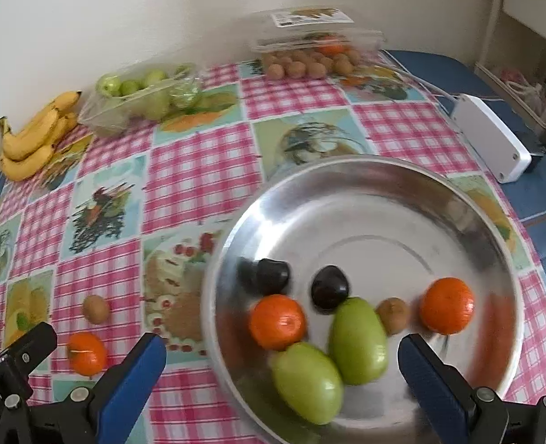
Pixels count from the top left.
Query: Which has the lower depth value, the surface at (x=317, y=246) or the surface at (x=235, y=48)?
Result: The surface at (x=317, y=246)
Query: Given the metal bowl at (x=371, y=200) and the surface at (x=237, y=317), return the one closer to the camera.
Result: The surface at (x=237, y=317)
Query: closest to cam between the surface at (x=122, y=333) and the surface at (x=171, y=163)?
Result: The surface at (x=122, y=333)
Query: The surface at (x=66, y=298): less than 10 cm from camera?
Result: No
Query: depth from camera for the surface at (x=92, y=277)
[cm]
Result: 23 cm
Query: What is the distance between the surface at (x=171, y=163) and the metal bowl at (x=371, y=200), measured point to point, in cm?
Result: 21 cm
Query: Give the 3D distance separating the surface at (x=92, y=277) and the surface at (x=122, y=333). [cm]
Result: 7 cm
